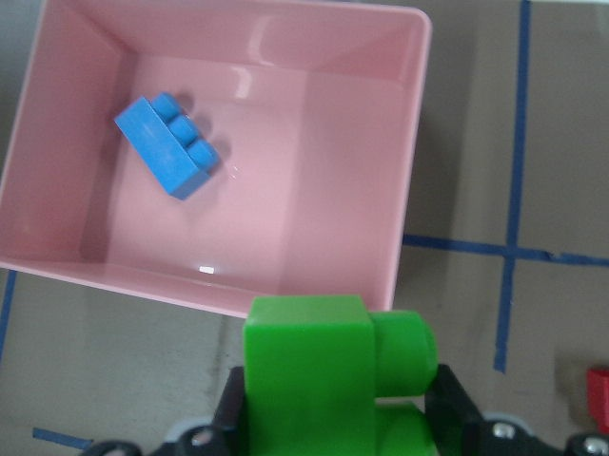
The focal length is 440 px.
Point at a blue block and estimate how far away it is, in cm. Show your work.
Pixel: (166, 138)
Edges: (136, 102), (201, 184)
Size in the image = √((201 − 136)² + (184 − 102)²) = 105 px
Real size ≈ 9.9 cm
Distance = focal length × real size ÷ size in the image = 440 × 9.9 ÷ 105 = 41.5 cm
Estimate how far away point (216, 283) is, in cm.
42.7
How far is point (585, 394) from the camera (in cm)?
37.2
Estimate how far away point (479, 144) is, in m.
0.41
